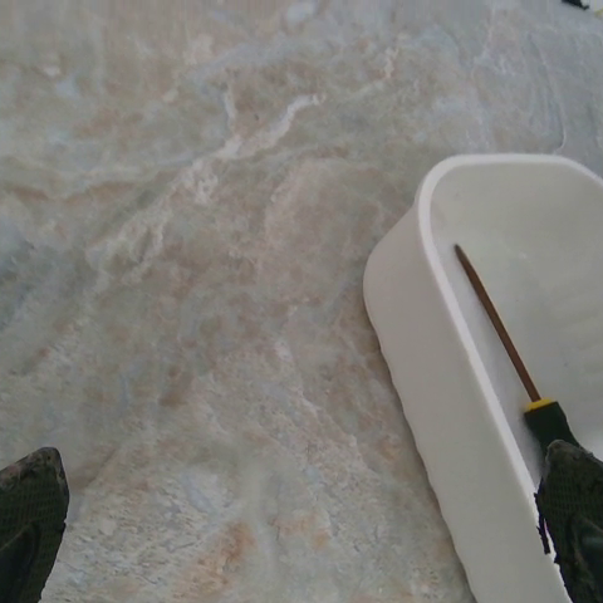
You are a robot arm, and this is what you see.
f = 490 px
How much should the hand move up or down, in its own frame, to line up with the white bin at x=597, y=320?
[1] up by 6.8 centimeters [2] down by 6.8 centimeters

[2] down by 6.8 centimeters

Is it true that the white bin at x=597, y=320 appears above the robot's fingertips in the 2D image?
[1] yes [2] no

[1] yes

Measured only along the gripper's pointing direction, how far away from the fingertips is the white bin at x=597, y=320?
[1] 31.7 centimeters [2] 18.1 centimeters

[2] 18.1 centimeters

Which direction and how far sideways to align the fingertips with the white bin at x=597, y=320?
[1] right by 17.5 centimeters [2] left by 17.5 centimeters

[1] right by 17.5 centimeters

